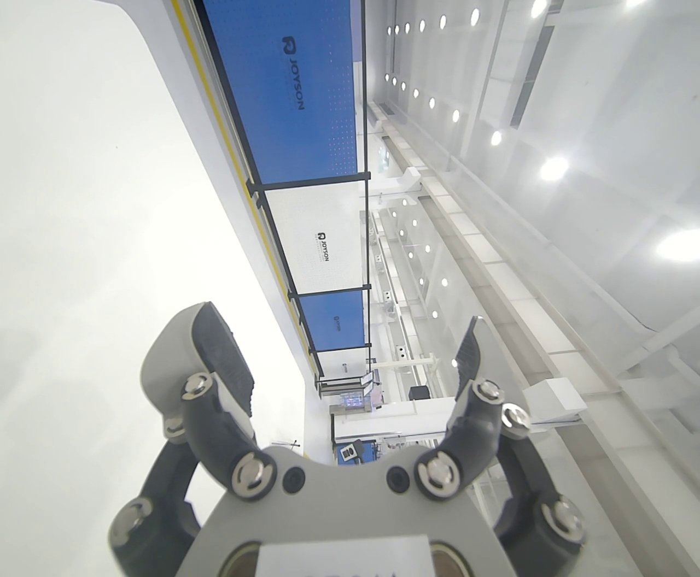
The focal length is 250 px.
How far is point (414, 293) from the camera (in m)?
5.58
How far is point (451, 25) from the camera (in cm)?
376.0
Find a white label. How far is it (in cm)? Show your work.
Position in the image: (387, 555)
Edges: (258, 556), (431, 556)
Size in the image = 431 - 258 = 173 px
Real size ≈ 3.3 cm
Distance from the camera = focal length * real size / size in the image = 250 * 3.3 / 173 = 4.8 cm
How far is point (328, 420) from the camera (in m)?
4.01
